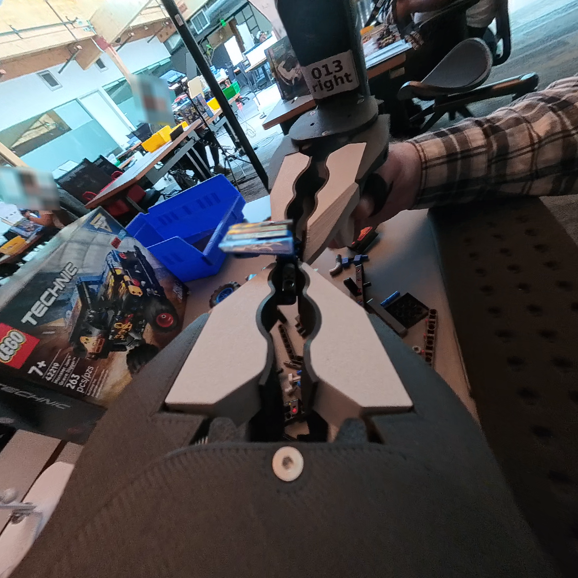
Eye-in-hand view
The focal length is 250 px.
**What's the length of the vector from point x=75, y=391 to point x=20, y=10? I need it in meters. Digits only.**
7.253

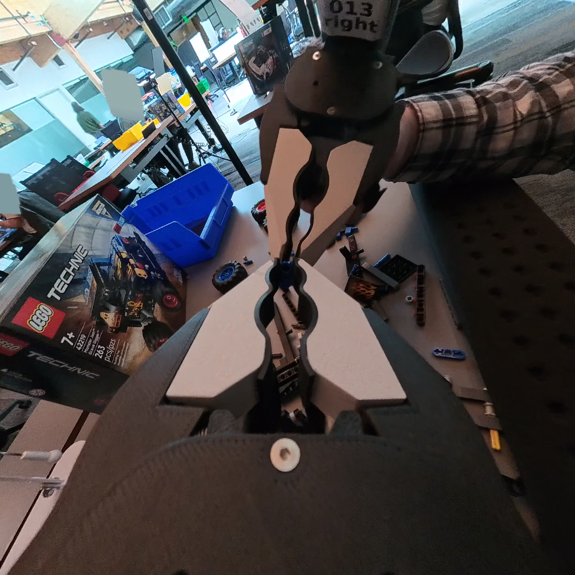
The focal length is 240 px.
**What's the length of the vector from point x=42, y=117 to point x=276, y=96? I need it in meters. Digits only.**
7.544

